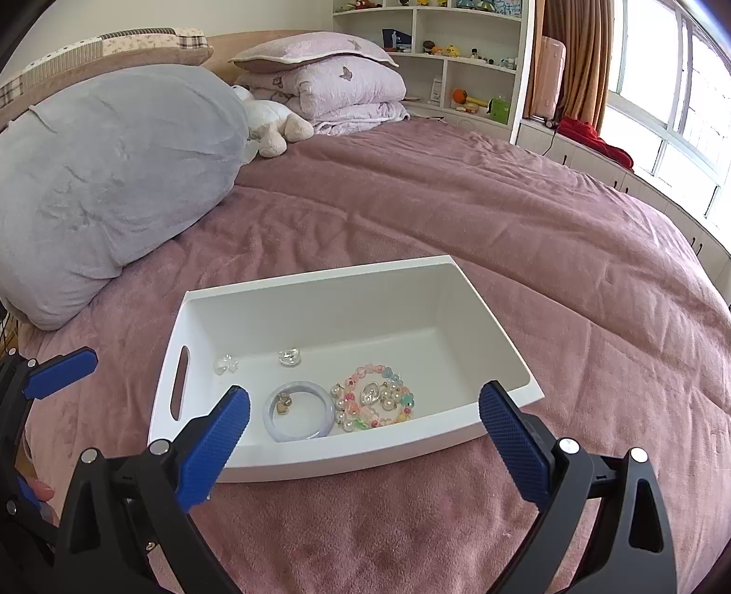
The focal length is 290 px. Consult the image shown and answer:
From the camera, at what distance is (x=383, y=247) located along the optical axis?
447 mm

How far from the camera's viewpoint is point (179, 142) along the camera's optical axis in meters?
0.360

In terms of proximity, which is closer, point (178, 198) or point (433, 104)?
point (178, 198)

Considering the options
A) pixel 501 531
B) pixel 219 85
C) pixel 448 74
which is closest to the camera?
pixel 501 531

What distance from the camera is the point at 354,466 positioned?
197 millimetres

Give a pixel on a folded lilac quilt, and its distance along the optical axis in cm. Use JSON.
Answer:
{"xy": [347, 90], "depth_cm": 81.3}

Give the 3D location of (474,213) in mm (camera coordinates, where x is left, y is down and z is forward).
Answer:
(-202, -156, 493)

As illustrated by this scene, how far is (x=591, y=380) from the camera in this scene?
0.872ft

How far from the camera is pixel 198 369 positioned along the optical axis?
0.836 feet

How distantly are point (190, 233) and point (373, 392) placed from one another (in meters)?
0.488

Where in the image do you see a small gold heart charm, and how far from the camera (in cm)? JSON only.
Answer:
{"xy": [283, 407], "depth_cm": 26.7}

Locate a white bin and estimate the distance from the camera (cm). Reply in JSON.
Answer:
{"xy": [314, 448], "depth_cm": 14.9}

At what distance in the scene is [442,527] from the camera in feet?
0.579

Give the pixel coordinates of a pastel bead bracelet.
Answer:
(375, 398)

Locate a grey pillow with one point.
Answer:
(108,179)

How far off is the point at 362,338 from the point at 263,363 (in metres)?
0.119

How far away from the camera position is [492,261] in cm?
41.4

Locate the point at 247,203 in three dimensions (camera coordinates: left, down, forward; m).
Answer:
(0.255, -0.203, 0.567)

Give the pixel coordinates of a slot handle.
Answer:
(180, 387)

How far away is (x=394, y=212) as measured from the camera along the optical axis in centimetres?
50.5

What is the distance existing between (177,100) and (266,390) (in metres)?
0.494

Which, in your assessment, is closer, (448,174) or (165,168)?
(165,168)

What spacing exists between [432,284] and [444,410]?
5.25 inches
